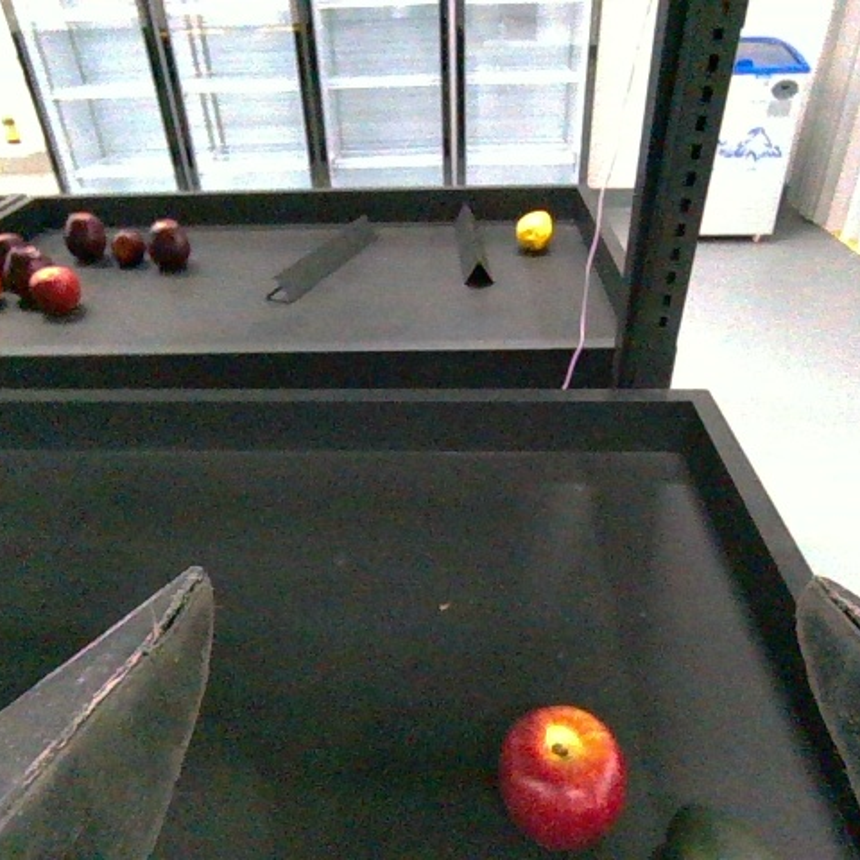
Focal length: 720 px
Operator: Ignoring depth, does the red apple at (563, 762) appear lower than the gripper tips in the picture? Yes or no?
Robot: Yes
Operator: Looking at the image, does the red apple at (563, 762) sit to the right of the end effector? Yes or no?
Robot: Yes
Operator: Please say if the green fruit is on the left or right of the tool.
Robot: Right
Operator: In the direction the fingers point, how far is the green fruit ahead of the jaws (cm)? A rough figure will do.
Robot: Approximately 18 cm
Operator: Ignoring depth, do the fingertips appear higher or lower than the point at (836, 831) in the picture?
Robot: Higher
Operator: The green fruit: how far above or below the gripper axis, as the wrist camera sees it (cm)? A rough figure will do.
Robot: Down: 35 cm
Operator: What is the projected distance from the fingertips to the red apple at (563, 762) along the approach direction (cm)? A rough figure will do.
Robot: Approximately 21 cm
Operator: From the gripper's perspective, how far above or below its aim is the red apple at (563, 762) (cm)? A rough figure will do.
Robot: Down: 33 cm
